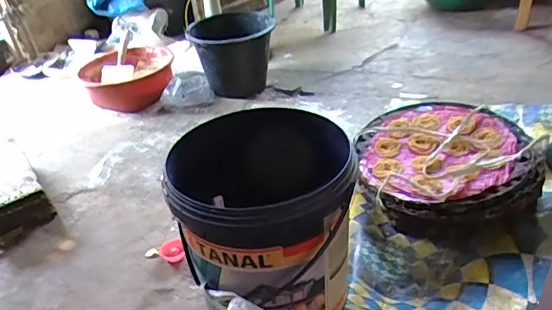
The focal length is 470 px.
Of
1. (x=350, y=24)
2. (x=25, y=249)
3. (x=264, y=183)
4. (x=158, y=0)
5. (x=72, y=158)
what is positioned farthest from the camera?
(x=158, y=0)

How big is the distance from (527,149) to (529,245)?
8.77 inches

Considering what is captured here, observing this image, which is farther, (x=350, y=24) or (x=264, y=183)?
(x=350, y=24)

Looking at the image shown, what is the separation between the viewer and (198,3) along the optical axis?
2.02m

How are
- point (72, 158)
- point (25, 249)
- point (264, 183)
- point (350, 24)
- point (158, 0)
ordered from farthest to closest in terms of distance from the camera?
point (158, 0), point (350, 24), point (72, 158), point (25, 249), point (264, 183)

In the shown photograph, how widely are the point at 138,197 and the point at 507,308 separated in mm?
946

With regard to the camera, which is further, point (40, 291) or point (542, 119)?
point (542, 119)

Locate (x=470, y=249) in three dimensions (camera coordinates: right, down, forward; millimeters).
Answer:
(421, 203, 1009)

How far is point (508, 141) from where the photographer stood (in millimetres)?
1120

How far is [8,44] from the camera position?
90.32 inches

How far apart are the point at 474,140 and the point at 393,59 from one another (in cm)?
74.0

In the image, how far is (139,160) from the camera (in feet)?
4.90

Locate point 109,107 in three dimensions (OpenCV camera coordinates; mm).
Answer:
(-609, -172, 1704)

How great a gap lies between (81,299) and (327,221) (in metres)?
0.62

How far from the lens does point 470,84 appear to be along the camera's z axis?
66.14 inches

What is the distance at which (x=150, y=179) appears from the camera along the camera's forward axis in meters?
1.36

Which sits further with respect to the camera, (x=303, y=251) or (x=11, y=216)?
(x=11, y=216)

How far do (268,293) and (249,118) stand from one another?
1.071ft

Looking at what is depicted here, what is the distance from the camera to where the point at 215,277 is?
2.472 feet

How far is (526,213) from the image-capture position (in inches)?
40.01

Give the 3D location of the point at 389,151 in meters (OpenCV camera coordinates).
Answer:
(0.290, -0.008, 1.189)

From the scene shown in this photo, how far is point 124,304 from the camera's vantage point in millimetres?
986

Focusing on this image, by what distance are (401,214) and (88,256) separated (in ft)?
2.43
